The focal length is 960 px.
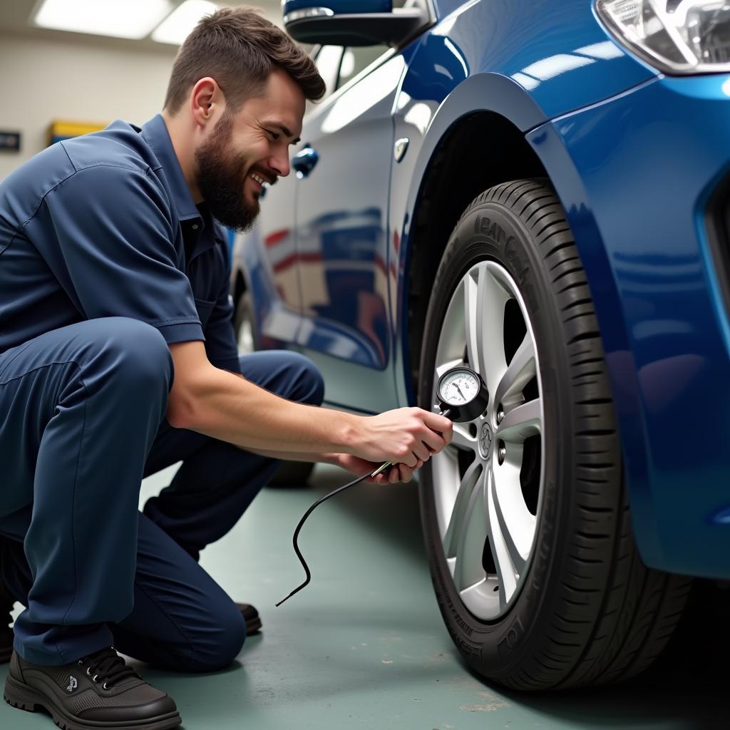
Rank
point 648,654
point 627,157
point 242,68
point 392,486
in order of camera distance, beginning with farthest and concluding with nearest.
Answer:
1. point 392,486
2. point 242,68
3. point 648,654
4. point 627,157

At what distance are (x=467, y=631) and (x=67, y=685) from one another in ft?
1.83

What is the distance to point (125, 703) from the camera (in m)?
1.26

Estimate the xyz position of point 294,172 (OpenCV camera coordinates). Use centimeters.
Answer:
(-17, -48, 237)

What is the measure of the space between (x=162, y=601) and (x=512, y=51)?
0.95 m

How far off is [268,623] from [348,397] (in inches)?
23.5

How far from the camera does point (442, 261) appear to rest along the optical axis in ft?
4.90

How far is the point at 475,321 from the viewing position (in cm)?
138

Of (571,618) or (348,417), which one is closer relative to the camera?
(571,618)

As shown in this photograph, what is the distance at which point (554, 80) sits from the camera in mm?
1125

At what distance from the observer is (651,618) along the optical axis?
1.17 m

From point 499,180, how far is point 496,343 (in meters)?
0.41

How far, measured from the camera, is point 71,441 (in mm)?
1262

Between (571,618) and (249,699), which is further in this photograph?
(249,699)

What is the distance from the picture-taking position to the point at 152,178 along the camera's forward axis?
143cm

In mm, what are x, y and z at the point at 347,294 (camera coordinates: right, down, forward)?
(-36, -148, 1991)

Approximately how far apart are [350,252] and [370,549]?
2.29 ft

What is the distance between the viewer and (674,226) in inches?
37.4

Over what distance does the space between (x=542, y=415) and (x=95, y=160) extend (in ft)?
2.36

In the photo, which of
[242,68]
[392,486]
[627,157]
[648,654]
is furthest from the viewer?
[392,486]

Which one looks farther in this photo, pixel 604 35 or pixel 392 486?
pixel 392 486

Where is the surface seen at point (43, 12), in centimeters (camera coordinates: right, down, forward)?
(-348, -382, 1034)

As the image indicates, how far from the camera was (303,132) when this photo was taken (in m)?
2.38
